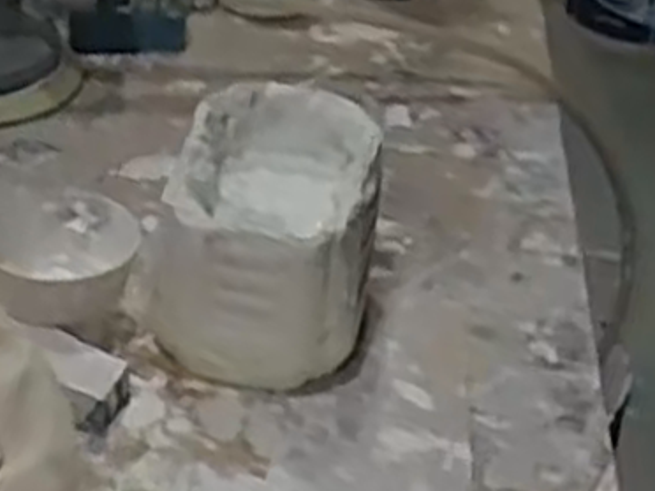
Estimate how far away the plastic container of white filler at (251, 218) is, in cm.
53.8
